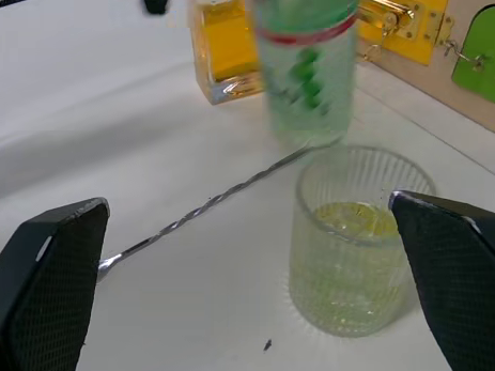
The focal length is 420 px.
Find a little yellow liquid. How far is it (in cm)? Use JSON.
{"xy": [346, 278], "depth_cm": 20.3}
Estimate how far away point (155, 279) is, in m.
0.285
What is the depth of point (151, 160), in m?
0.368
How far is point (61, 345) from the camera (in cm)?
7.2
